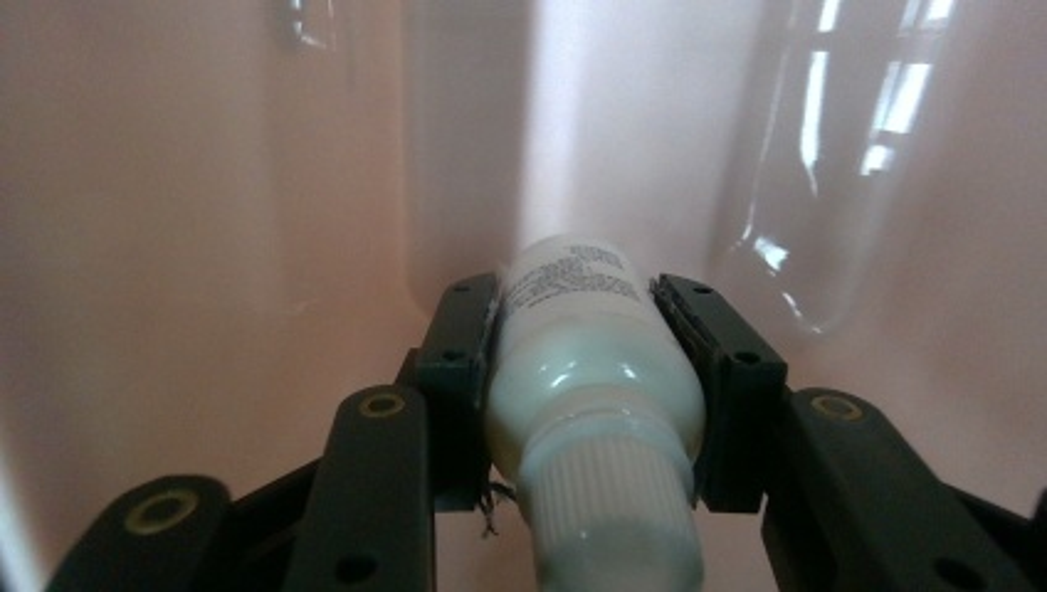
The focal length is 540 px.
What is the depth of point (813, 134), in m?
0.149
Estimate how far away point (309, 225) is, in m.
0.165
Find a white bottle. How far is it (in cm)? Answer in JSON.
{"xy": [593, 418], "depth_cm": 6.4}
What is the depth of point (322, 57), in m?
0.146
